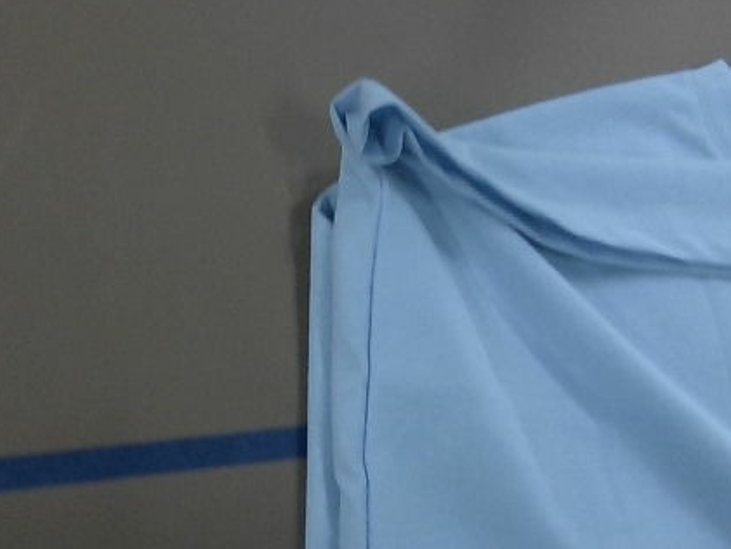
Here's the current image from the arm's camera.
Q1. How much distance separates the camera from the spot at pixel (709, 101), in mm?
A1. About 324 mm from the camera.

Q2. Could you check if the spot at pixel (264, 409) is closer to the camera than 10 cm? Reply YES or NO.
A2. NO

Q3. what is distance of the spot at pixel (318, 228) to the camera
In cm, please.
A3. 26.4 cm.

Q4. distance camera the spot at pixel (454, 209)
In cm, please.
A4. Around 27.1 cm.

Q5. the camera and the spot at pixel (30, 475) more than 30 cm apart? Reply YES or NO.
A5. NO

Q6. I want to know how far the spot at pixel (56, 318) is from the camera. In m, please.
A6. About 0.246 m from the camera.

